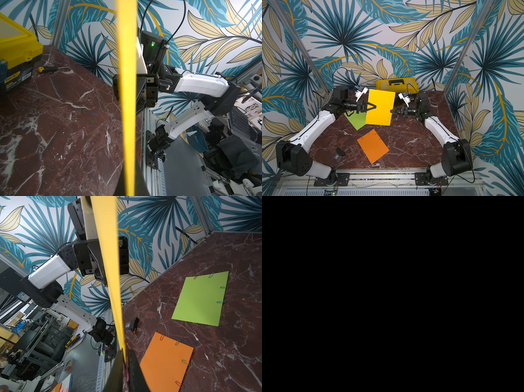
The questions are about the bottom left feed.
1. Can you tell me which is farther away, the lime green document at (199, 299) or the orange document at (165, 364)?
the lime green document
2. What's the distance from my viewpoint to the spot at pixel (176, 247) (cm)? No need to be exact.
around 72 centimeters
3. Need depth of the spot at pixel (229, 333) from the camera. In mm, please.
around 308 millimeters
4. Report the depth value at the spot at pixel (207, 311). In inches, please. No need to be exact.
around 15 inches
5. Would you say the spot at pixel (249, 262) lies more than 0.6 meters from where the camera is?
no
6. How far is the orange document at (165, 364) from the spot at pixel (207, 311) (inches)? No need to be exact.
around 8 inches
